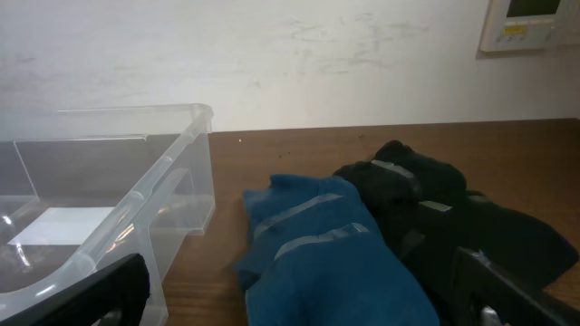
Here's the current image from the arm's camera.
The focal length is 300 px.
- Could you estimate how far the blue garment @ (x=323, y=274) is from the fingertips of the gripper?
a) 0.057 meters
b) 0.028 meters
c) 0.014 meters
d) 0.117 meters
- d)
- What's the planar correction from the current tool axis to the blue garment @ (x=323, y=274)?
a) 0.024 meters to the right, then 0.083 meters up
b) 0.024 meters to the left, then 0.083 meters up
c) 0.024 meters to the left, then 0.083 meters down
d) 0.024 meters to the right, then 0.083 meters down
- d)
